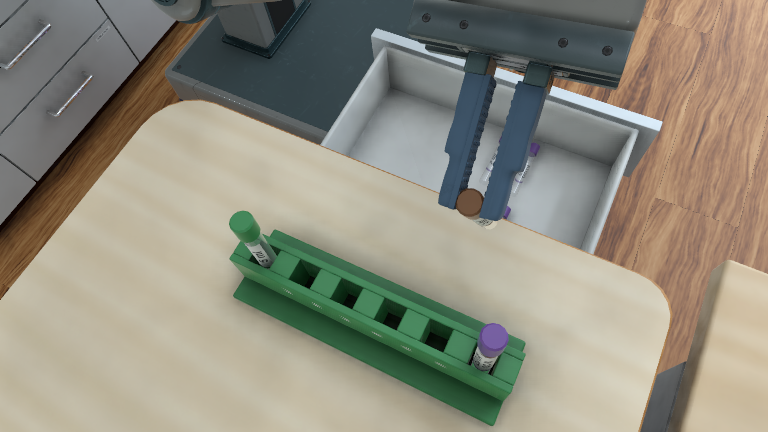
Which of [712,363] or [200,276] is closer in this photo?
[712,363]

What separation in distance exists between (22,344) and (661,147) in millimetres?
1325

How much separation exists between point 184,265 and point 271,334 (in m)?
0.096

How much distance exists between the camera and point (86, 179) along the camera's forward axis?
1392 millimetres

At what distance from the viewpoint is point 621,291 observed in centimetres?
40.5

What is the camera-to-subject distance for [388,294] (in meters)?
0.375

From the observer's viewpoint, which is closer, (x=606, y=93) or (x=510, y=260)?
(x=510, y=260)

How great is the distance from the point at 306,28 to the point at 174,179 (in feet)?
2.720

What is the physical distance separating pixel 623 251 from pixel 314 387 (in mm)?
997

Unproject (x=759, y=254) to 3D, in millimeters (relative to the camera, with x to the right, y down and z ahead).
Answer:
(812, 83, 1176)

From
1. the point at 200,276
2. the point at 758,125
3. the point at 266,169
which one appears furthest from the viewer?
the point at 758,125

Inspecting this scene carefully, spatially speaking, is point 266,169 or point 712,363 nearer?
point 712,363

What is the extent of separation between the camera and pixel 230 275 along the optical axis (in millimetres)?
434

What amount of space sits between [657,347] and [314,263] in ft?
0.823

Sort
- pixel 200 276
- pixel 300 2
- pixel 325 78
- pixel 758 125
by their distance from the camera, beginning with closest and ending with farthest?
pixel 200 276 → pixel 325 78 → pixel 300 2 → pixel 758 125

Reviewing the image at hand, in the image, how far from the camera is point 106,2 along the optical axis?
4.286 feet

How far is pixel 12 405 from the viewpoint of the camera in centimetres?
40.2

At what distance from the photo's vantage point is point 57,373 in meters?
0.410

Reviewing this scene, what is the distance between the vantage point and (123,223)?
46.3 centimetres

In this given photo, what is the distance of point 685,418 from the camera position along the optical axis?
36.8 centimetres

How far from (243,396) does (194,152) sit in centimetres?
22.2

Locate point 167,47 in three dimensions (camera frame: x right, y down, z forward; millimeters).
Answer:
(-626, -487, 1573)

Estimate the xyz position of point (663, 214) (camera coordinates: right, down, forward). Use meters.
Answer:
(0.634, -0.003, 1.233)
